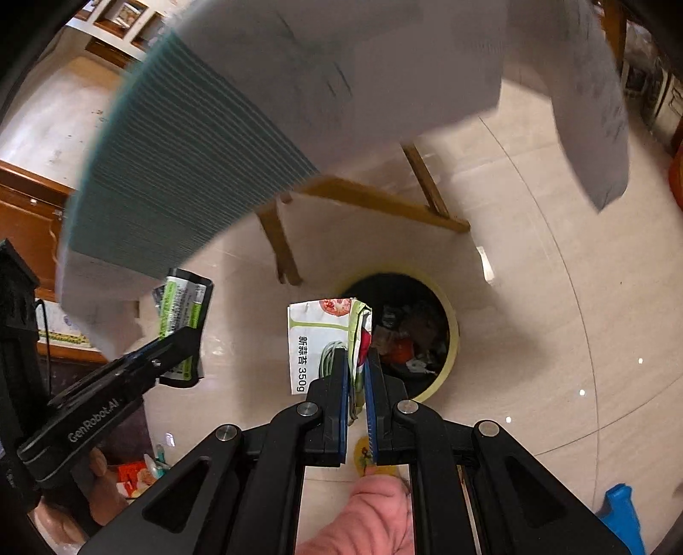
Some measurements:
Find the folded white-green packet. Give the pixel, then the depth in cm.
column 325, row 337, 12.4 centimetres
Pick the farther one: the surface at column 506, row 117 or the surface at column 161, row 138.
the surface at column 506, row 117
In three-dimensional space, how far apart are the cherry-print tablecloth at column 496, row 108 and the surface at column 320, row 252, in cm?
not visible
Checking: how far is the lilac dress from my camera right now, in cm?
lilac dress not visible
